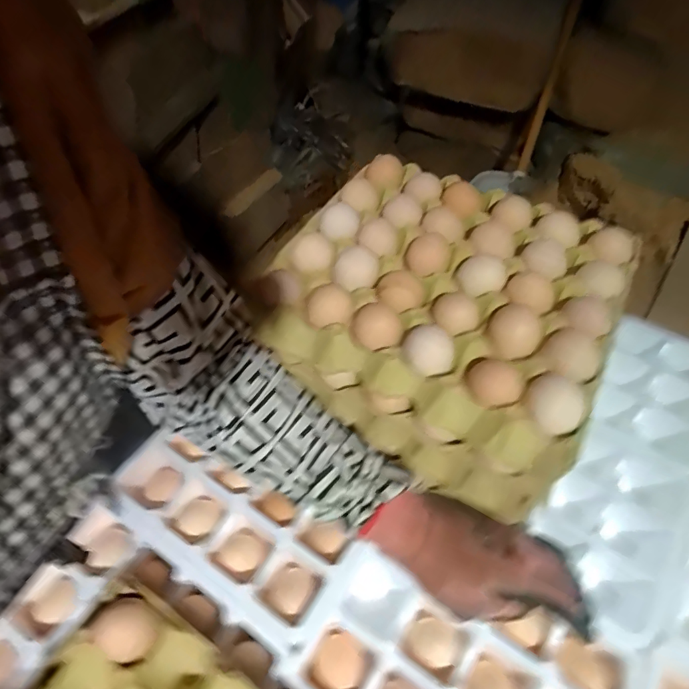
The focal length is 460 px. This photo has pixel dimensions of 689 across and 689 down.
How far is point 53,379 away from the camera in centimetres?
24.1

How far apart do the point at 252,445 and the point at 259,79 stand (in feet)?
3.630

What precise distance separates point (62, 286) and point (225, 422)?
5.73 inches

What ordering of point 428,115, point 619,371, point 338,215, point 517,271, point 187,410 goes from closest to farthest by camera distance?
point 187,410 < point 517,271 < point 338,215 < point 619,371 < point 428,115

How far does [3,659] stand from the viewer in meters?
0.377

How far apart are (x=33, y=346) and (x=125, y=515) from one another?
27.4 cm

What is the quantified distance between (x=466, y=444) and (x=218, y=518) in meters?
0.267

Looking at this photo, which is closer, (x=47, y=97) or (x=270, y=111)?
(x=47, y=97)

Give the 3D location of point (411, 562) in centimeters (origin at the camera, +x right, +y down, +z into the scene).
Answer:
(4.9, 15.9, 33.8)

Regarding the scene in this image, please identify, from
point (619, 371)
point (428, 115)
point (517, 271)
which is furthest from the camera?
point (428, 115)

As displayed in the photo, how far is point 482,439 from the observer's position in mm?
343

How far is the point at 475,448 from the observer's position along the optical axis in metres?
0.351

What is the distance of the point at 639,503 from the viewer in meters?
0.467

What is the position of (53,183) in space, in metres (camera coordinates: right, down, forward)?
(-0.129, -0.071, 0.206)

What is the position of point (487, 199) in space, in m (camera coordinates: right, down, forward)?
(0.145, -0.147, 0.471)

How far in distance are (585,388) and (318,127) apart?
4.789 ft

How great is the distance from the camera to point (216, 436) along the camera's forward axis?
338mm

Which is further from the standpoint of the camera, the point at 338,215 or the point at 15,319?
the point at 338,215

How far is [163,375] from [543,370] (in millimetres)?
275

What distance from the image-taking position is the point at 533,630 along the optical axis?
399mm

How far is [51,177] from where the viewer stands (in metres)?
0.204

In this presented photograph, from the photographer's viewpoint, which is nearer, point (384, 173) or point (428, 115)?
point (384, 173)

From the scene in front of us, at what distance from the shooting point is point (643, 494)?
47.4 cm
